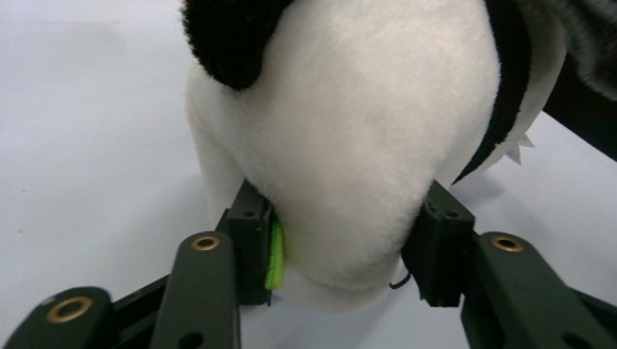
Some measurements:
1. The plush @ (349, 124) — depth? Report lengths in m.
roughly 0.088m
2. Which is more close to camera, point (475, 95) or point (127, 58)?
point (475, 95)
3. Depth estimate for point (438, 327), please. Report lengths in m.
roughly 0.171m
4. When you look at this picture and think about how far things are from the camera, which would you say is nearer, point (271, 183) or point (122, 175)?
point (271, 183)
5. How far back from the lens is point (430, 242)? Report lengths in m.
roughly 0.076m
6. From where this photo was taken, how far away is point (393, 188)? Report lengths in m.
roughly 0.088m
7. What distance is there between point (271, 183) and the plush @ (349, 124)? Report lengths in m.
roughly 0.027m
